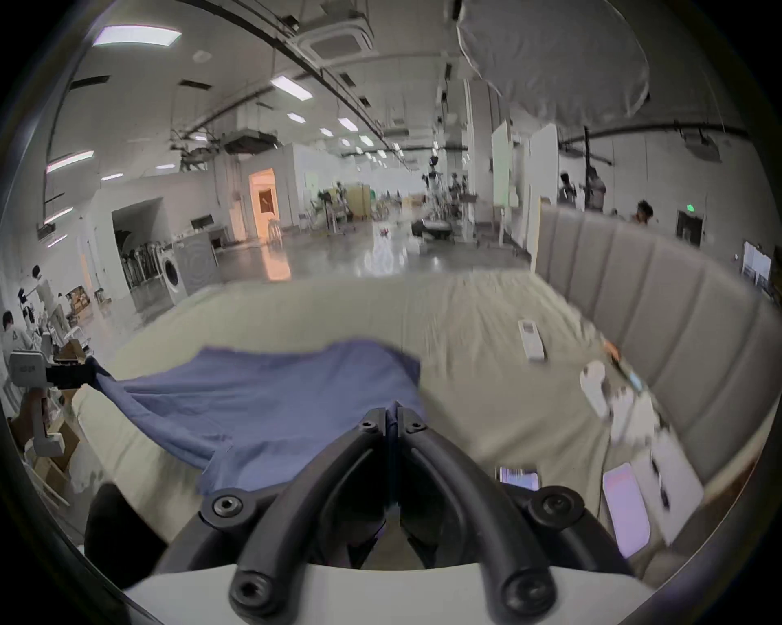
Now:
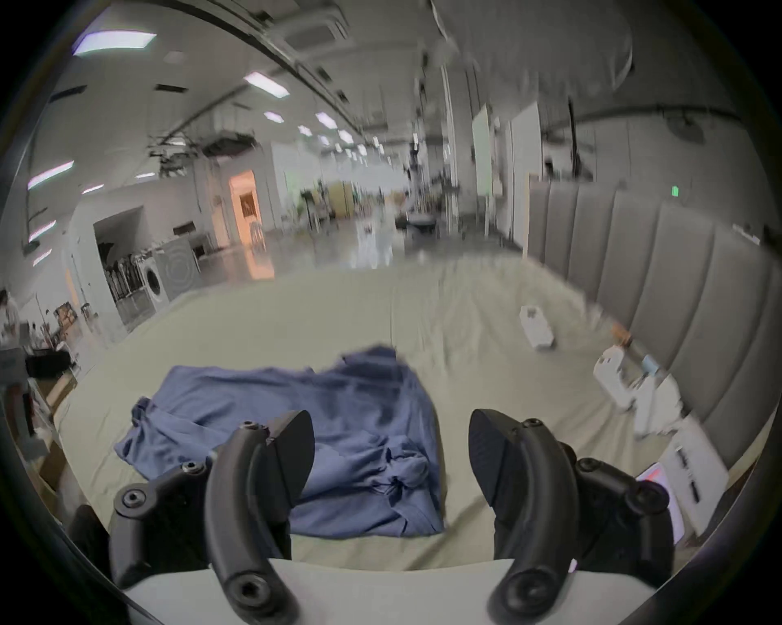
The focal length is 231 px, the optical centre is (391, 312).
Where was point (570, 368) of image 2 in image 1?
[557, 380]
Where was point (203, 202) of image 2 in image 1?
[222, 197]
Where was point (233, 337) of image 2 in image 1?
[258, 333]
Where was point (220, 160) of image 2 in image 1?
[241, 157]
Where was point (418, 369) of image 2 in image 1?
[422, 372]
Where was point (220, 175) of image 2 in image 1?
[240, 171]
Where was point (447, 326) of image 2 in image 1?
[452, 336]
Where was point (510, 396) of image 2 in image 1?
[499, 400]
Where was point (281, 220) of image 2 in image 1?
[298, 218]
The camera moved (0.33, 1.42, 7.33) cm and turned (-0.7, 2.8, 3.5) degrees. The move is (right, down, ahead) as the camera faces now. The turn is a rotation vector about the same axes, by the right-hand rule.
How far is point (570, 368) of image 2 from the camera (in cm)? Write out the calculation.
Match in image 1: (557, 380)
Lens distortion: too large to triangulate
Estimated depth ≈ 36.2 cm
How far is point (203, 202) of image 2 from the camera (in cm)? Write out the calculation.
Match in image 1: (222, 197)
Lens distortion: too large to triangulate
Estimated depth ≈ 540.4 cm
